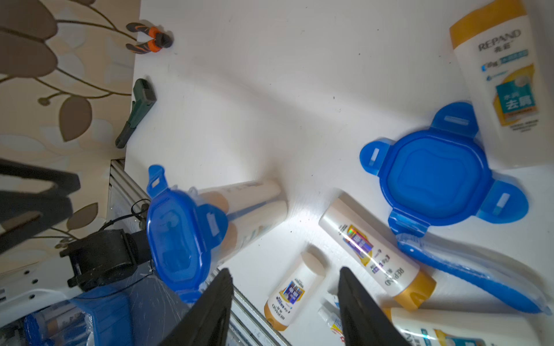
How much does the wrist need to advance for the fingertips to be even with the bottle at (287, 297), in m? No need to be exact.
0.10m ahead.

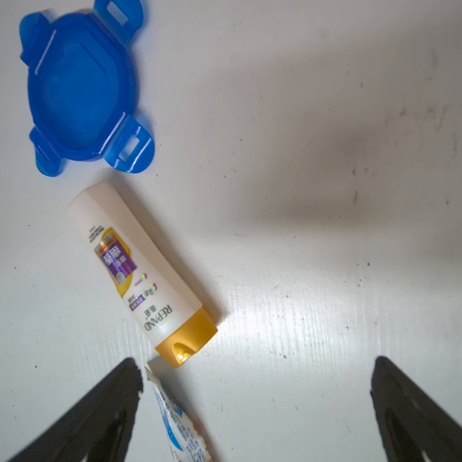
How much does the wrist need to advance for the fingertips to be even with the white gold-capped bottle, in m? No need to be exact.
0.07m ahead.

